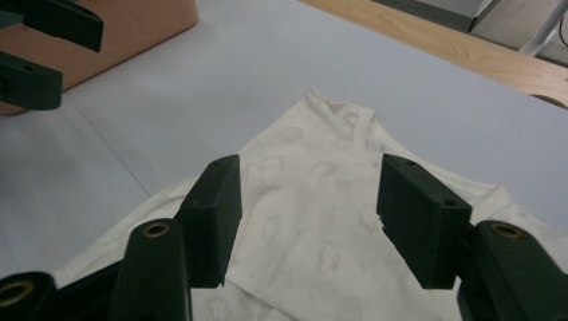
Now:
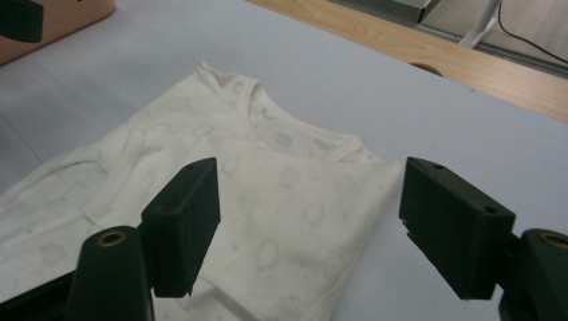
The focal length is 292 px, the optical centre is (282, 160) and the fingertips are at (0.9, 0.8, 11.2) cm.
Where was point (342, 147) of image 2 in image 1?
[488, 200]
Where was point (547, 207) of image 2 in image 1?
out of view
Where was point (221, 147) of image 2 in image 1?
[349, 191]
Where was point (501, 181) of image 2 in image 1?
out of view
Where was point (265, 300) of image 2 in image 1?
out of view
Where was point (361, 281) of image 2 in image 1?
out of view
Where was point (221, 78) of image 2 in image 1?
[332, 106]
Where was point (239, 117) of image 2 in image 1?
[358, 153]
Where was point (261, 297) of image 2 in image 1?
out of view
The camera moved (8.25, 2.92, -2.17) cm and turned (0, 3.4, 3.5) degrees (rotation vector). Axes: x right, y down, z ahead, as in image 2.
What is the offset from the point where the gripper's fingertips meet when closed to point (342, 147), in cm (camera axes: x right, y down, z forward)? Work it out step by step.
Same point in image 1: (488, 200)
Lens distortion: small
Without the rotation = (488, 200) rotated by (0, -3.4, -3.5) degrees = (465, 187)
Parallax in x = 465 − 342 = 123 px
Pixels from centre = 465 − 282 = 183 px
Depth = (focal length × move right − pixels from centre × move ahead) / parallax = (292 × 8.25 − 183 × (-2.17)) / 123 = (2409 − (-397.11)) / 123 = 2806.11 / 123 = 22.8 cm
Right of the camera = (x − centre x) × depth / focal length = (342 − 282) × 22.8 / 292 = 4.7 cm
Down from the camera = (y − centre y) × depth / focal length = (147 − 160) × 22.8 / 292 = -1.0 cm
Offset = (right, down, depth) − fingertips = (4.7, -1.0, 22.8) − (0.9, 0.8, 11.2) = (3.8, -1.8, 11.6) cm
If I closed now, would that point be between the fingertips? no
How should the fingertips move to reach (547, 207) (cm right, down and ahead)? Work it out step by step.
Same point in image 1: out of view, so can't triangulate
Depth by eye ≈ 19.7 cm
Right of the camera ≈ 18.1 cm
Down from the camera ≈ 3.2 cm
Offset = (right, down, depth) − fingertips = (18.1, 3.2, 19.7) − (0.9, 0.8, 11.2) = (17.2, 2.4, 8.5) cm
If I closed now, would that point be between the fingertips? no
